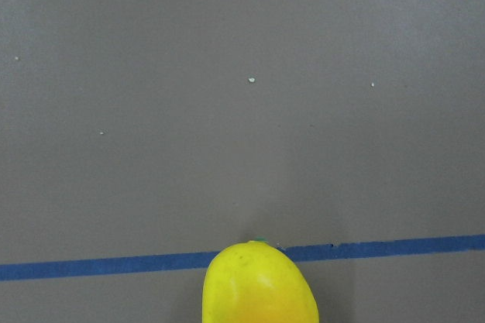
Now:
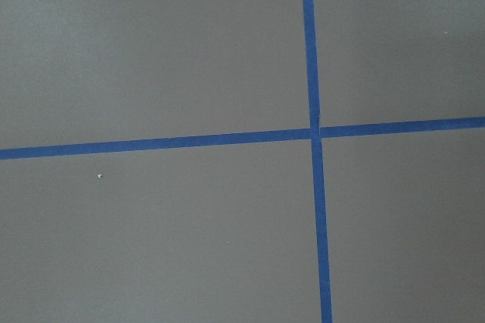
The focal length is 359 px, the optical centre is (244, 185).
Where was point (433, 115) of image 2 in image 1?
[83, 250]
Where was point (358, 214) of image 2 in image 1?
out of view
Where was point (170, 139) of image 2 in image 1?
out of view
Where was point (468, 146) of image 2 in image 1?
[132, 297]
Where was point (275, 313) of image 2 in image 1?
out of view
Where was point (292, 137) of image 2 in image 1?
out of view
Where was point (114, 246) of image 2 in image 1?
out of view
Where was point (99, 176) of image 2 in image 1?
out of view
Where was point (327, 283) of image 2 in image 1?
out of view
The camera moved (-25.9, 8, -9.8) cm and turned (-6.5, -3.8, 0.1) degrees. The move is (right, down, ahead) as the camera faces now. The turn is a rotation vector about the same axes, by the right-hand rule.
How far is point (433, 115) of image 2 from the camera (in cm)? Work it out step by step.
Same point in image 1: (83, 250)
Lens distortion: small
Without the rotation = (83, 250) rotated by (6.5, 3.8, -0.1) degrees = (113, 208)
Parallax in x = 113 - 433 = -320 px
Pixels from centre = 113 - 244 = -131 px
Depth = (focal length * move right - pixels from centre * move ahead) / parallax = (359 * (-25.9) - (-131) * (-9.8)) / (-320) = (-9298.1 - 1283.8) / (-320) = -10581.9 / (-320) = 33.1 cm
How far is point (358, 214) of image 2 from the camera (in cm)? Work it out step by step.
Same point in image 1: out of view, so can't triangulate
Depth ≈ 33.7 cm
